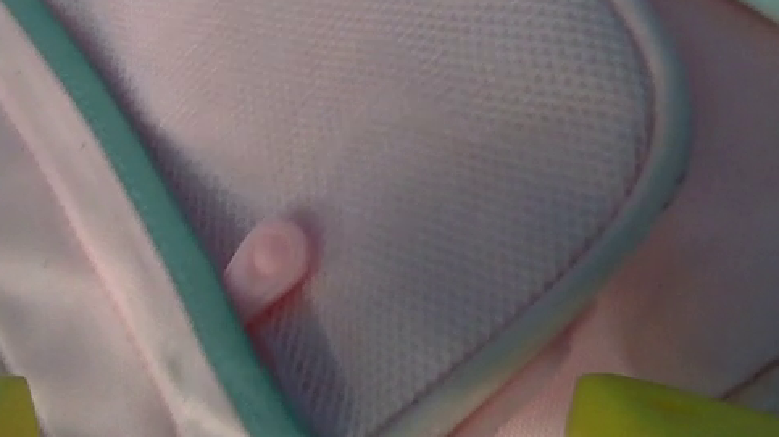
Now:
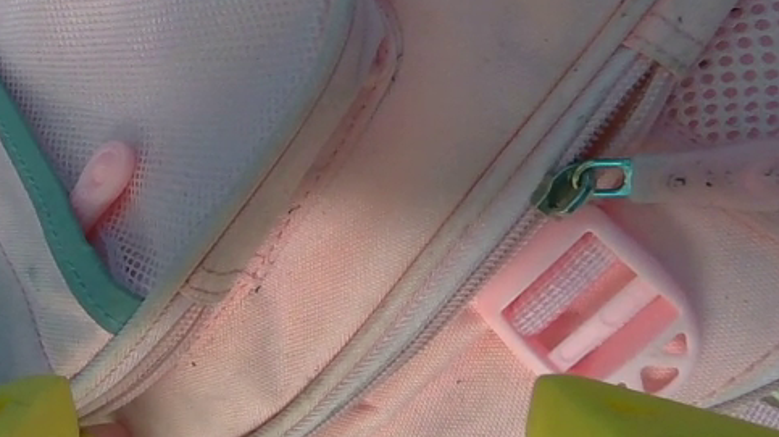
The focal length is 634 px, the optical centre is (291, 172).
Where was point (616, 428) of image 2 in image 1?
on the gripper
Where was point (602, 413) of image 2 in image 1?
on the gripper
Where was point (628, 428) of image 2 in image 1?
on the gripper
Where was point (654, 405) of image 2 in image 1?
on the gripper
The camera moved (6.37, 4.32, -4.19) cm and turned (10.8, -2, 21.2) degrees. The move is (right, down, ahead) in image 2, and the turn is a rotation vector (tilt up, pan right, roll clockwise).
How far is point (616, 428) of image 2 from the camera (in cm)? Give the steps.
Match in image 1: it moves with the camera, so can't triangulate
Depth by eye ≈ 7.2 cm
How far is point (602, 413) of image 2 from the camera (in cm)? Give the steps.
Match in image 1: it moves with the camera, so can't triangulate
Depth by eye ≈ 7.6 cm
